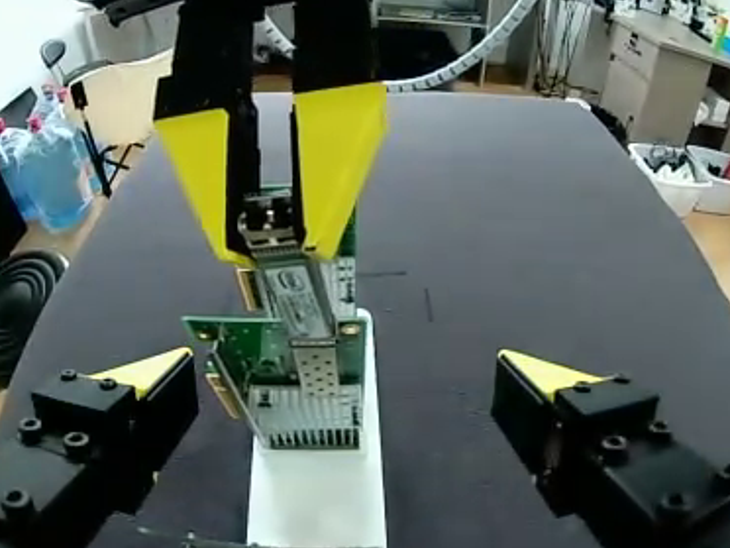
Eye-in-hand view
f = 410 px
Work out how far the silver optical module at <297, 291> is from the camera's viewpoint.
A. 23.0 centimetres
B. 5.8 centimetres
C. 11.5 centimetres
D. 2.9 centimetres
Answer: C.
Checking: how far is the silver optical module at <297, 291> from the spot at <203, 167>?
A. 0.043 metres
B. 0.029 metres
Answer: A.
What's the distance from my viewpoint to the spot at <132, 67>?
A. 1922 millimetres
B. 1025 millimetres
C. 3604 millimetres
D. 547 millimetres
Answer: B.
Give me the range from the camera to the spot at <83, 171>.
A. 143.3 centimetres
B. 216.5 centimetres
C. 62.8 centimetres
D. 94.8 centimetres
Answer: A.
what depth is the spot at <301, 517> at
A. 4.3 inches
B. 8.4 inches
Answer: B.
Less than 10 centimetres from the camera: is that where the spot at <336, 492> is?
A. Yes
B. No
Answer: B.
